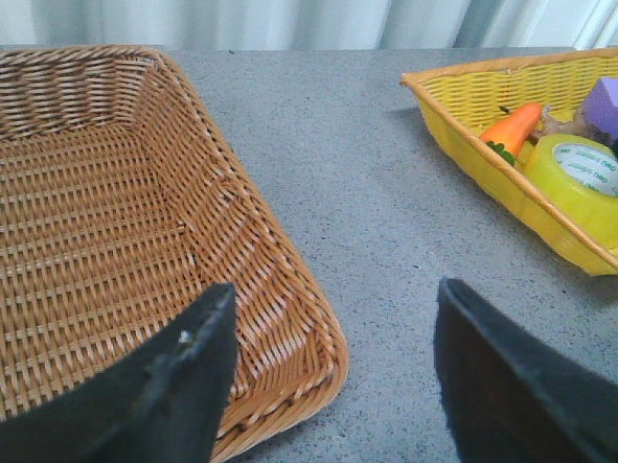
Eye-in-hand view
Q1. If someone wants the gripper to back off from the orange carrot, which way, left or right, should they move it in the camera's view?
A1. left

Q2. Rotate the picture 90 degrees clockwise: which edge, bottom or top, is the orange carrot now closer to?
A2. bottom

